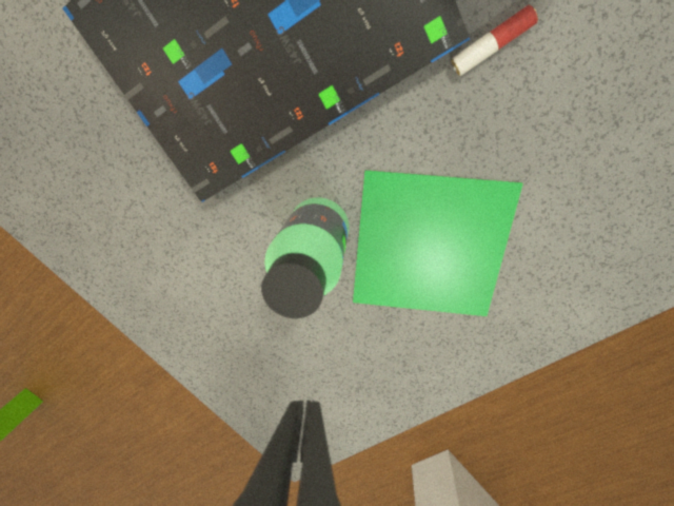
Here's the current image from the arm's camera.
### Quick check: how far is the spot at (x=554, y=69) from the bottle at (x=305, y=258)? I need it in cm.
Roughly 17.6 cm

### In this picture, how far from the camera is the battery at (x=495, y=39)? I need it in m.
Roughly 0.193 m

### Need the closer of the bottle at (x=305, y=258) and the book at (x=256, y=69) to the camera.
The bottle

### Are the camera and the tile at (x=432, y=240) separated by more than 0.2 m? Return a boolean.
True

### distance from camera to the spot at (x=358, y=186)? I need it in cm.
Roughly 24.3 cm

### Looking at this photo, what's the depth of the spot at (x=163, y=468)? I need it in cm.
Roughly 151.9 cm

